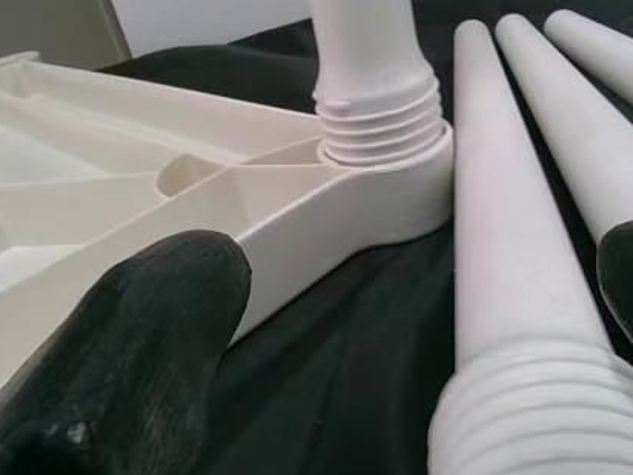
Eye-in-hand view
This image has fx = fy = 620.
| distance camera to point (x=563, y=322) | 0.119 metres. |
| camera range to point (x=114, y=408) | 0.065 metres. |
| range point (x=364, y=140) to point (x=563, y=322) | 0.134 metres. |
| Euclidean point (x=340, y=426)–point (x=114, y=408) | 0.099 metres. |
